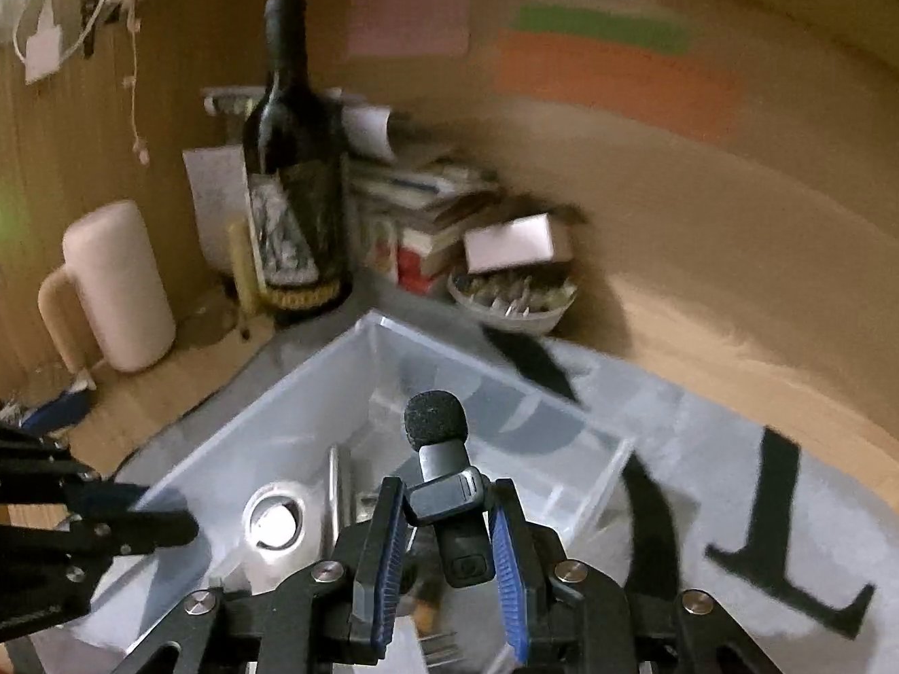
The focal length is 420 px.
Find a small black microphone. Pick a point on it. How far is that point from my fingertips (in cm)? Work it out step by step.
Where the fingertips would meet: at (447, 506), depth ≈ 12.9 cm
Small black microphone: at (433, 416), depth ≈ 13.2 cm
Ahead = object depth - fingertip depth = 13.2 - 12.9 = 0.3 cm
Right of the fingertips ≈ -0.4 cm
Down from the fingertips ≈ -2.8 cm
Total distance = sqrt(ahead^2 + right^2 + down^2) = sqrt(0.3^2 + (-0.4)^2 + (-2.8)^2) = 2.8 cm
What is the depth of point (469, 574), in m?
0.113
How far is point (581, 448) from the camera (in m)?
0.201
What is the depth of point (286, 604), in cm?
6.5
